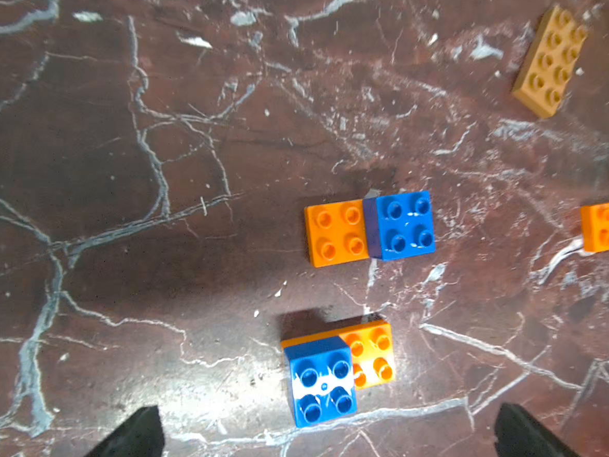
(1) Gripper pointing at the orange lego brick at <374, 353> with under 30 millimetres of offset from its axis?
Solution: no
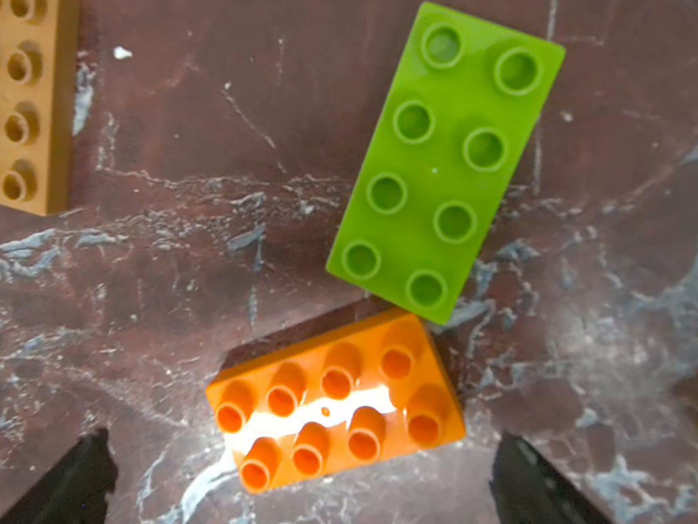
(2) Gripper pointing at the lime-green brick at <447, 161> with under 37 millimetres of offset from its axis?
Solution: no
